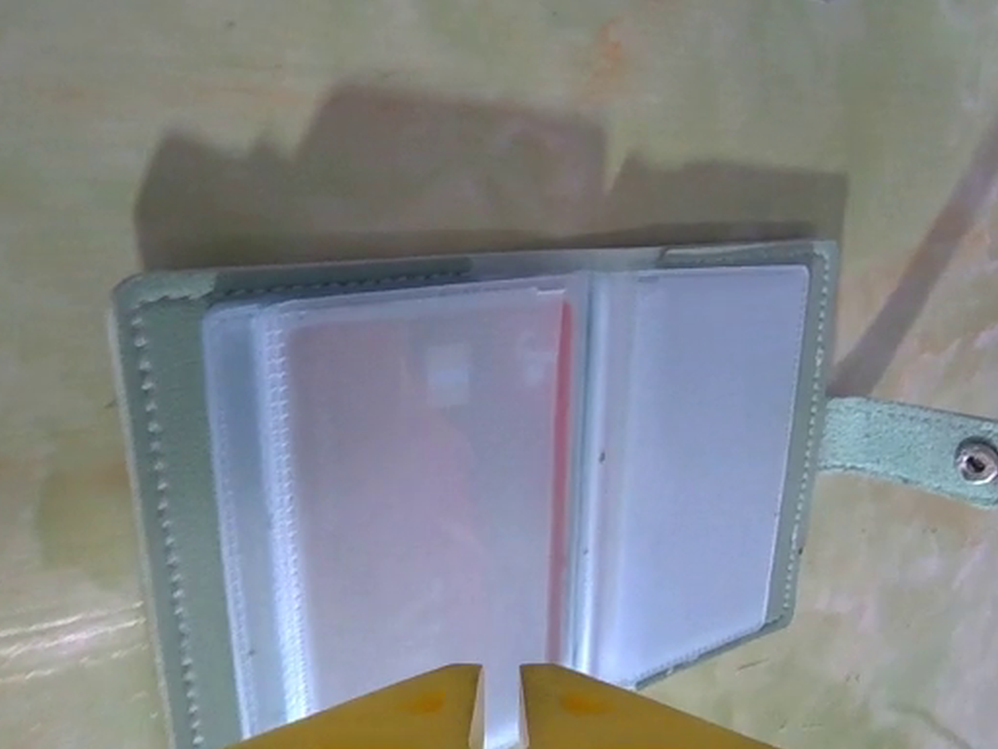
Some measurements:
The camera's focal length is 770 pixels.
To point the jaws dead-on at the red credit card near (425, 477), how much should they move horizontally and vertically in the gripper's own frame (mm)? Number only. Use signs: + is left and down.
(+13, -1)
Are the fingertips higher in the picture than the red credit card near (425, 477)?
no
